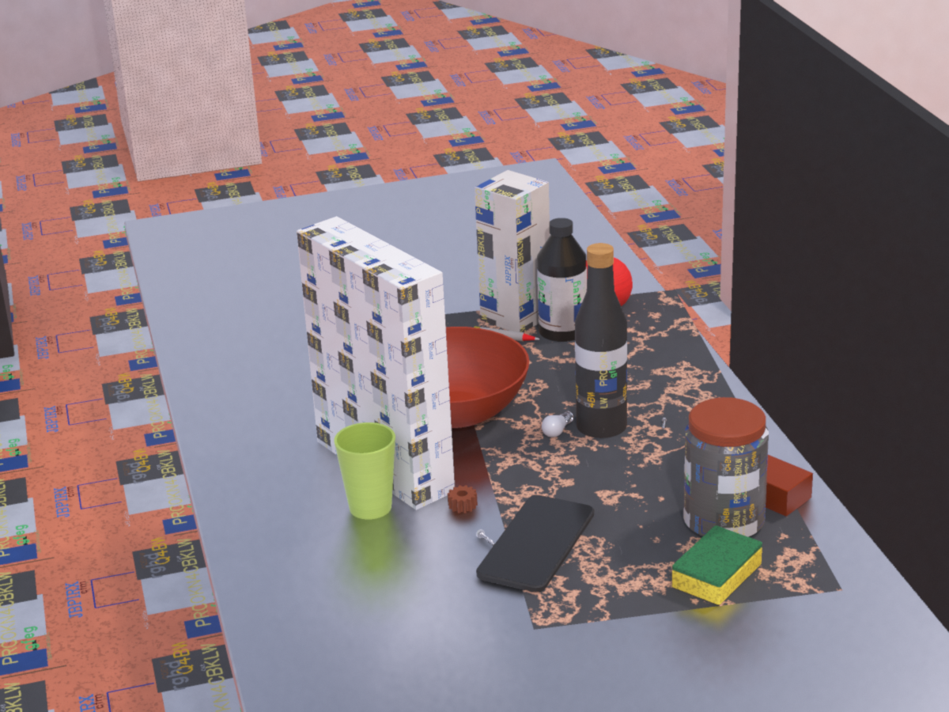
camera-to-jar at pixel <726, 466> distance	1.84 m
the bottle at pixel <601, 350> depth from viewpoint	2.03 m
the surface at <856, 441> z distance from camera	2.65 m
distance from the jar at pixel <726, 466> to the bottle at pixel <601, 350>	0.25 m
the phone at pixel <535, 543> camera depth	1.89 m
